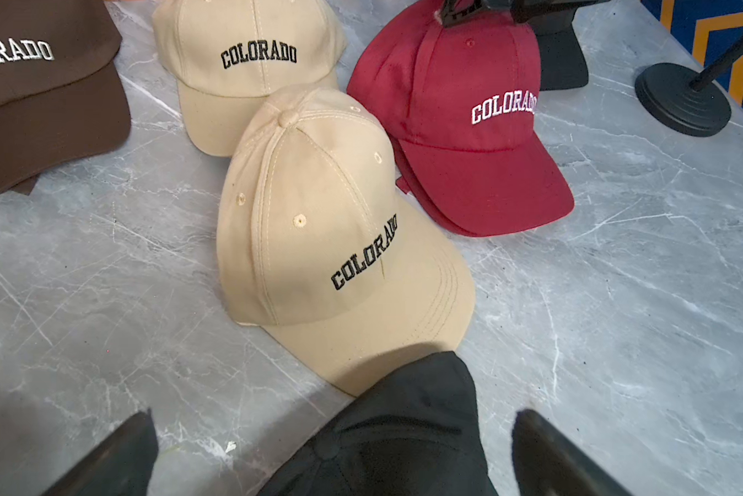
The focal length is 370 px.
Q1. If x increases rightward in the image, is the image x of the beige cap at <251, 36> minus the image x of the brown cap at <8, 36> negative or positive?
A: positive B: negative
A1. A: positive

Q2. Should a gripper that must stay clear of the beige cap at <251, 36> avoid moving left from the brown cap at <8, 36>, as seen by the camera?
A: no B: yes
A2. A: no

